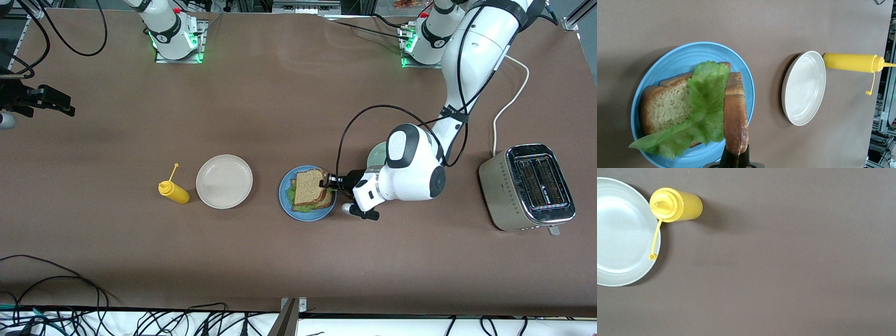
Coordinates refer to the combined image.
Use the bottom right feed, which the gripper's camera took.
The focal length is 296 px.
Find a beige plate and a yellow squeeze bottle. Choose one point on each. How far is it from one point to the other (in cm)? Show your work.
Beige plate: pixel (601, 232), depth ≈ 55.4 cm
Yellow squeeze bottle: pixel (675, 204), depth ≈ 40.1 cm
Offset across the image ≈ 18.9 cm
Depth offset = 55.4 − 40.1 = 15.3 cm
Straight-line distance = √(offset across the image² + depth offset²) = √(18.9² + 15.3²) = 24.3 cm
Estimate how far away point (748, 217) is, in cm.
54.5
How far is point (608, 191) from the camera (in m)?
0.530
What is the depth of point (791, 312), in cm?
58.7
